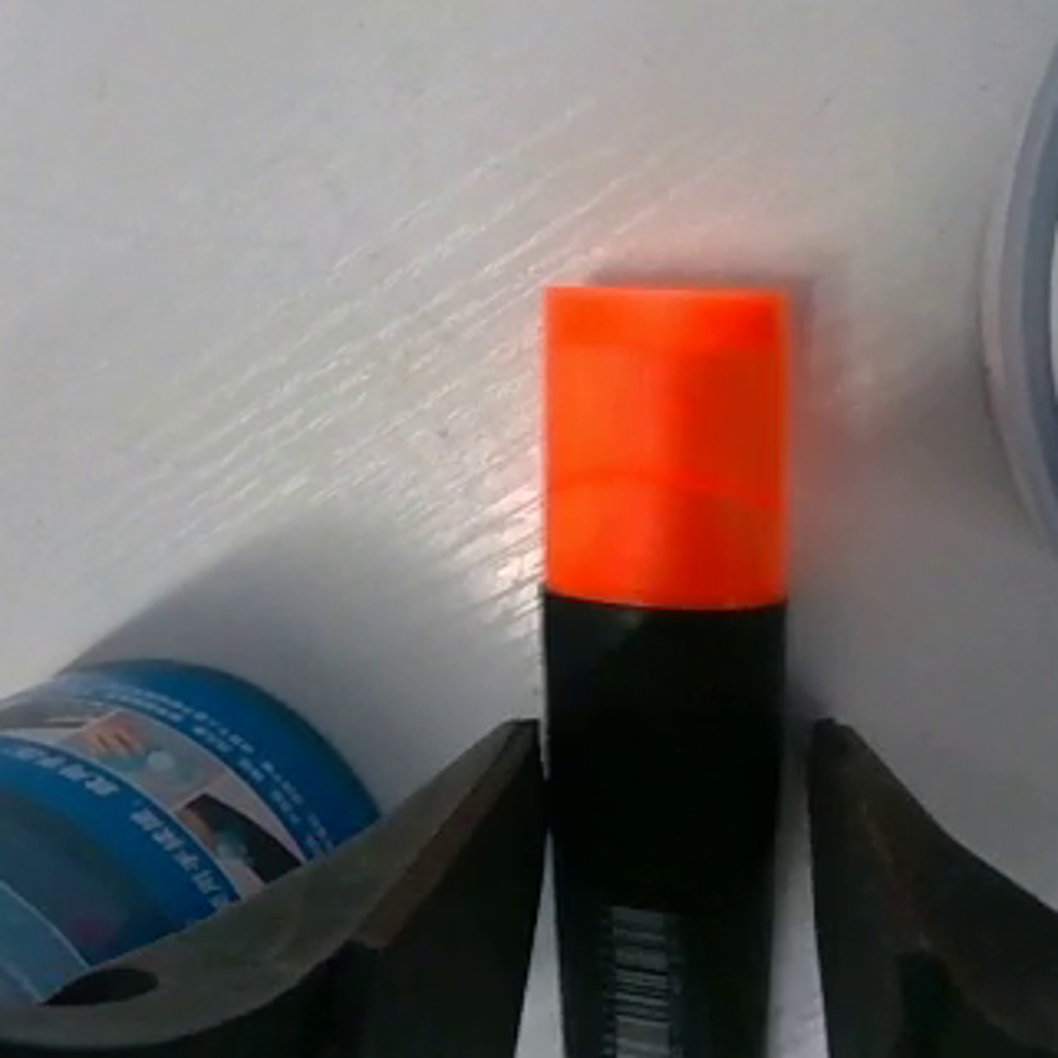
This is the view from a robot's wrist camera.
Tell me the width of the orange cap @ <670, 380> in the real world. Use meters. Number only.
0.024
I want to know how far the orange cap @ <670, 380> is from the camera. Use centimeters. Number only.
12.4
